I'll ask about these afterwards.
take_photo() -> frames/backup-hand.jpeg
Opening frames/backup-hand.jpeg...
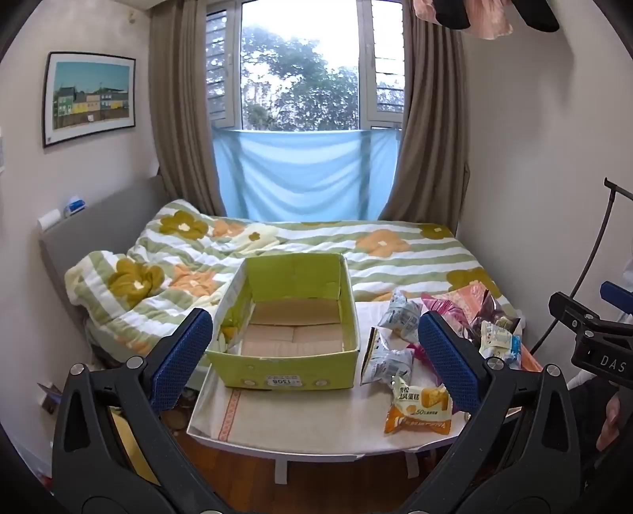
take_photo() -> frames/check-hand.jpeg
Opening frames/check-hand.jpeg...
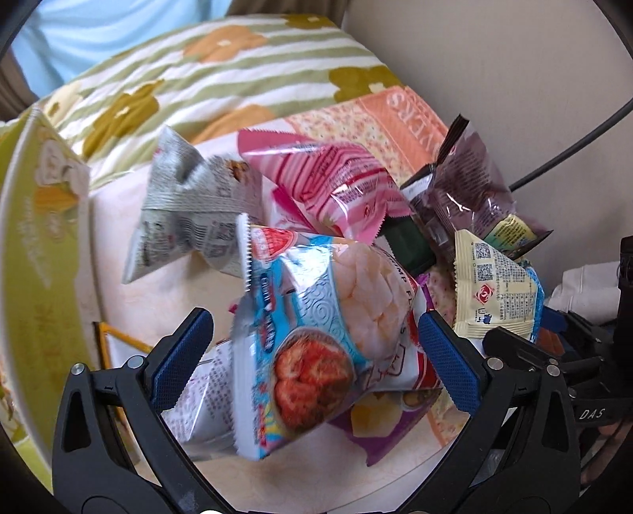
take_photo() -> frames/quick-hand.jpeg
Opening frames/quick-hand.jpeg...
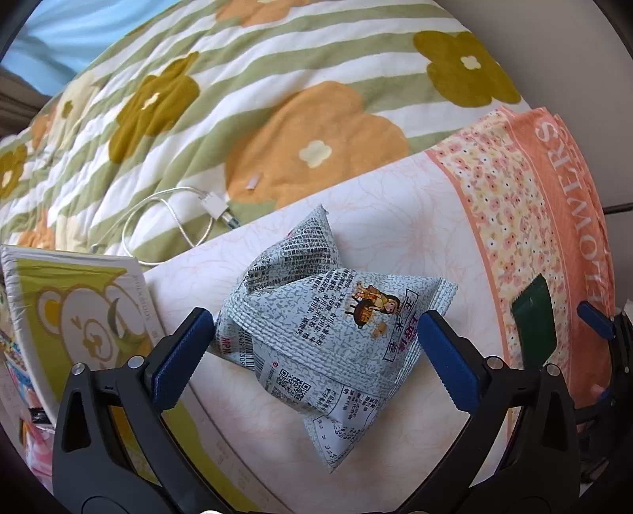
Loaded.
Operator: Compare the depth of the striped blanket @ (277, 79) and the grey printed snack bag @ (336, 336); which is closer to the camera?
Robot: Going with the grey printed snack bag.
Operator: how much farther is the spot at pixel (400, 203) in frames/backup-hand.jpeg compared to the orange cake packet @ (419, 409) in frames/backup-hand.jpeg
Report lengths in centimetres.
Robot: Something like 127.2cm.
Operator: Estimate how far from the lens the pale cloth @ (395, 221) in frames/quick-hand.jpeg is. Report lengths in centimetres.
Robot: The camera is 15.8cm from the pale cloth @ (395, 221) in frames/quick-hand.jpeg.
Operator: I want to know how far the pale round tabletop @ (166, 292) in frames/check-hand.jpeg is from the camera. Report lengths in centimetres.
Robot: Around 17.5cm.
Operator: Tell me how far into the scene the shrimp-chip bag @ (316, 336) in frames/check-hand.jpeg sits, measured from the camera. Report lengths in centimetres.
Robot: Looks like 8.8cm.
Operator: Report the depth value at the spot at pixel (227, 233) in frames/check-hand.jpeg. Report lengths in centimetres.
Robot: Maybe 15.5cm.
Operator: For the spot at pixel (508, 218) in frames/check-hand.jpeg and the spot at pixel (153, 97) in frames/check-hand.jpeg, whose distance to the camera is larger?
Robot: It's the spot at pixel (153, 97) in frames/check-hand.jpeg.
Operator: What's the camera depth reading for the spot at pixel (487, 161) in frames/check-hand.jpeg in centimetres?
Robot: Somewhere near 14.2cm.
